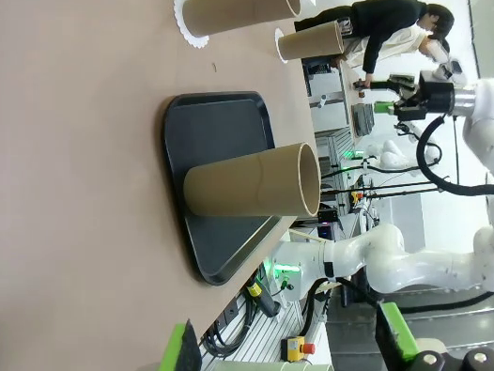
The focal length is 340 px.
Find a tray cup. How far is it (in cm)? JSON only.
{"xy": [250, 186], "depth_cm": 37.7}
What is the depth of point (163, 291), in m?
0.36
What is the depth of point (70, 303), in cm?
24.1
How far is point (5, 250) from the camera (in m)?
0.19
